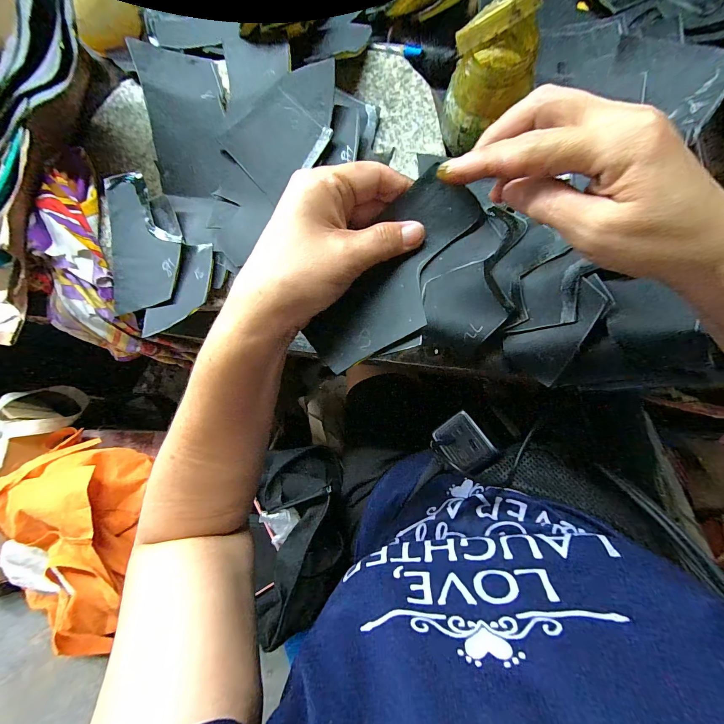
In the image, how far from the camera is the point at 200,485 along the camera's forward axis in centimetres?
23.0

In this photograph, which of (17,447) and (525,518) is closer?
(525,518)

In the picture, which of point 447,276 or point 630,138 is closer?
point 630,138

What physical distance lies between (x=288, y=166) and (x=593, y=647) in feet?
1.338

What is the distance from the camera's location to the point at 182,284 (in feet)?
1.029

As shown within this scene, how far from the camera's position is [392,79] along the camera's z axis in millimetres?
317

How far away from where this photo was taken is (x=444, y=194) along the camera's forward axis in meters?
0.189

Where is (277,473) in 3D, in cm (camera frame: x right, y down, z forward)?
(-12.6, 16.6, 47.5)

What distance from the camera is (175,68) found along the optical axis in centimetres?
33.8

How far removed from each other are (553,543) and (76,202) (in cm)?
53.0

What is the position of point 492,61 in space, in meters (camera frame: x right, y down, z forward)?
(0.113, -0.262, 0.278)

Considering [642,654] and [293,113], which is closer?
[642,654]

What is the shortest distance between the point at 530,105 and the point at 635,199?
0.239ft

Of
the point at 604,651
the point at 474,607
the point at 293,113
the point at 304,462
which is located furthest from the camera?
the point at 304,462

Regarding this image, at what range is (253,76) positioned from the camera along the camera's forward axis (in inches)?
12.63

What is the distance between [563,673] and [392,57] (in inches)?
19.15

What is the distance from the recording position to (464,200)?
187 millimetres

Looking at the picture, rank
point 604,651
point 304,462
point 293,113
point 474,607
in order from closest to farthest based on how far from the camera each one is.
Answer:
point 604,651 < point 474,607 < point 293,113 < point 304,462

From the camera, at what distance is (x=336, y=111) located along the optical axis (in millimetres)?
296

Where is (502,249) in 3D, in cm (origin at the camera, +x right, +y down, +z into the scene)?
(12.5, -10.0, 28.3)

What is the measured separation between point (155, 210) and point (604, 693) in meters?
0.473

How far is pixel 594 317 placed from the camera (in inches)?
9.97

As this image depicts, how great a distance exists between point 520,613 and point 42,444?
70.5 cm
